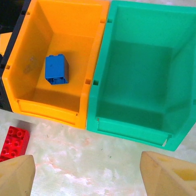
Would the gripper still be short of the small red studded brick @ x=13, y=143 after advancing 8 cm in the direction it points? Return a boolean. True
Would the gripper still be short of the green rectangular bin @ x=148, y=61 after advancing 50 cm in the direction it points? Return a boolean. False
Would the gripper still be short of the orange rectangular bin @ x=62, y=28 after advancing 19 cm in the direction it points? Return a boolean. True
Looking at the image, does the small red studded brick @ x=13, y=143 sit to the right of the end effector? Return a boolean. False
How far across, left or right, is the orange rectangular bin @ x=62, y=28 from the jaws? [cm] Left: 4.1 cm
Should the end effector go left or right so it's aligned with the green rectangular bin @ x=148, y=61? Right
